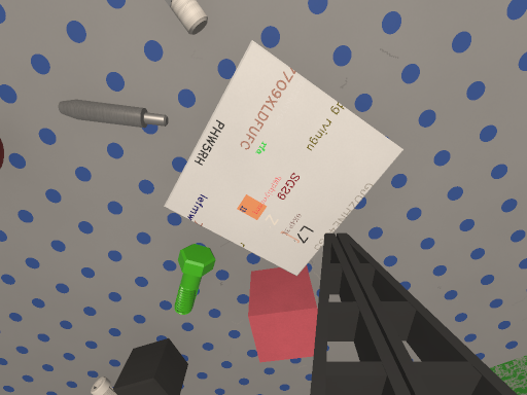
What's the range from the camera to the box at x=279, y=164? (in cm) 11.9
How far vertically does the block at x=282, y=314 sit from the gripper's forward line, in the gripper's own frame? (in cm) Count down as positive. 4.0
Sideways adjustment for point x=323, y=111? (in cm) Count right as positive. -0.8
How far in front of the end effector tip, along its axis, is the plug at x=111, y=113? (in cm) 2.3
